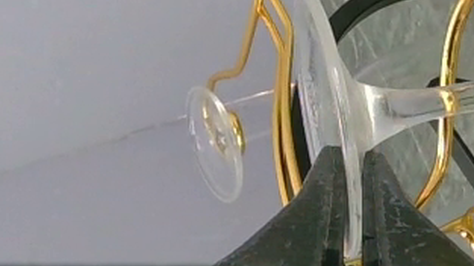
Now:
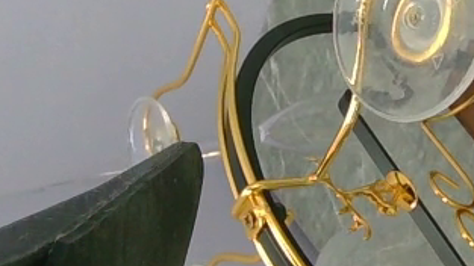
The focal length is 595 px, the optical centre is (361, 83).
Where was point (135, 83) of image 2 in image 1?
[202, 27]
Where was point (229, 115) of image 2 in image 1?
[284, 152]
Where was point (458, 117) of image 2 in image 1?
out of view
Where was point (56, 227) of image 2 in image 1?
on the gripper
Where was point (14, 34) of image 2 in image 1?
out of view
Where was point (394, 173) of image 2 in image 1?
out of view
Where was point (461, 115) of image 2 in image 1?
out of view
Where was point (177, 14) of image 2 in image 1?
out of view
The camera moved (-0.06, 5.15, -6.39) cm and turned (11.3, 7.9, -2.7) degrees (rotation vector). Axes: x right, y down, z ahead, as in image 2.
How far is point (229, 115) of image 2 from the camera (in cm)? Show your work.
Match in image 1: (284, 152)
Lens distortion: small
Corrected for the turn = (284, 152) rotated by (-11.3, -7.9, 2.7) degrees = (187, 273)
Disparity in y = 273 − 115 = 158 px
Pixels from centre = 273 − 83 = 190 px
Depth = (focal length × move down − pixels from centre × move ahead) / disparity = (595 × 5.15 − 190 × (-6.39)) / 158 = (3064.25 − (-1214.1)) / 158 = 4278.35 / 158 = 27.1 cm
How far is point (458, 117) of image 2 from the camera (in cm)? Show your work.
Match in image 1: out of view, so can't triangulate
Depth by eye ≈ 51.5 cm
